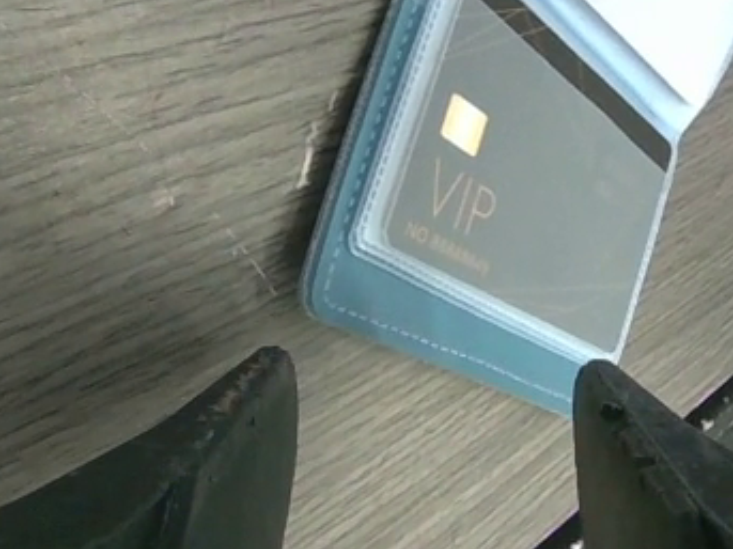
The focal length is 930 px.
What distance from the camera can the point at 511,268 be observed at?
184mm

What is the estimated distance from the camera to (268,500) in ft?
0.410

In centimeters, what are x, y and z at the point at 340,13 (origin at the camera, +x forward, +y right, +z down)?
(15.6, -0.4, -4.4)

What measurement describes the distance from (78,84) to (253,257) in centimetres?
4.0

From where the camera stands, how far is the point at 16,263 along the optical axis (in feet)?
0.422

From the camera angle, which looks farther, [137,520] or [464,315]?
[464,315]

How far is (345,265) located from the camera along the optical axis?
0.507ft

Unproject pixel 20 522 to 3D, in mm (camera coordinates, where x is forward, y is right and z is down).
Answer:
(83, -30, 21)

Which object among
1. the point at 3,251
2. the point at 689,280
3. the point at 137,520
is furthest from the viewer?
the point at 689,280

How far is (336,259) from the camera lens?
154mm

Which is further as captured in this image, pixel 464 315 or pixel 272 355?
pixel 464 315

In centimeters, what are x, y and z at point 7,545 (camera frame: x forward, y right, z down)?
(7.5, -2.8, 2.1)

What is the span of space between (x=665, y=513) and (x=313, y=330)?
9.3cm

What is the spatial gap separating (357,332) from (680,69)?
10.6cm

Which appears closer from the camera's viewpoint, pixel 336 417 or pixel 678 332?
pixel 336 417

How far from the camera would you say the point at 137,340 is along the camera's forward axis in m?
0.144

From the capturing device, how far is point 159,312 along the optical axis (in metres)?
0.145

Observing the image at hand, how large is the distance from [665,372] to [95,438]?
0.569 ft

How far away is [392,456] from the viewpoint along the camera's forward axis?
188 mm

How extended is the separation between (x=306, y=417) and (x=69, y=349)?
1.92 inches

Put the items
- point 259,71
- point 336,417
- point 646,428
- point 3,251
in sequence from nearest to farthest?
point 646,428
point 3,251
point 259,71
point 336,417

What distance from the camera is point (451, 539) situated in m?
0.207

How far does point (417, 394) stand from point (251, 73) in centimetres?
7.6
